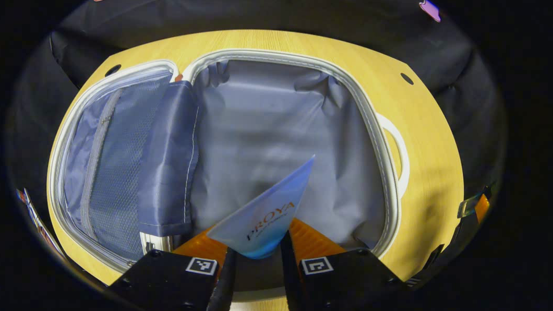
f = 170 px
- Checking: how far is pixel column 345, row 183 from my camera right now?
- 6.9 in
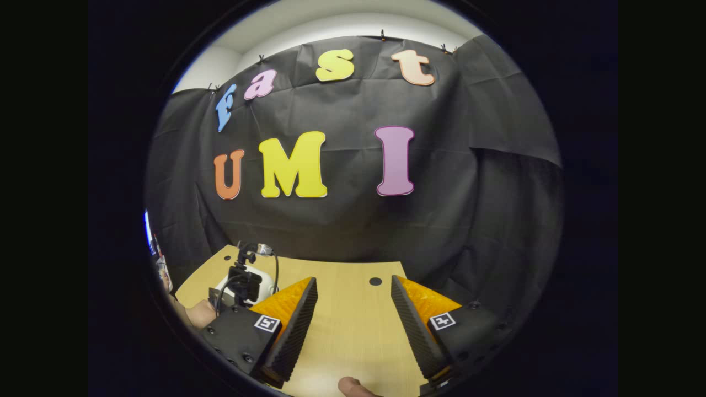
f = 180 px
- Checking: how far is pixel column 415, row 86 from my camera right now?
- 22.2 in
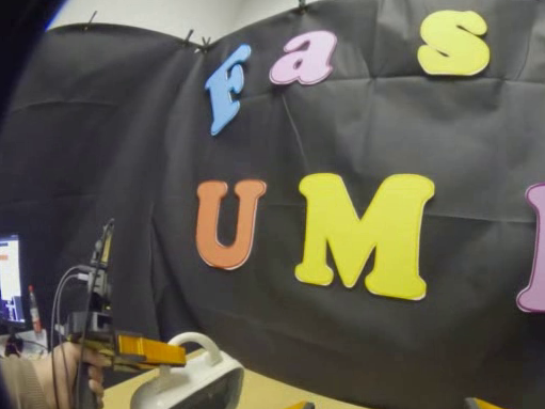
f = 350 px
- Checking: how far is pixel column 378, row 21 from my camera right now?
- 32.8 in
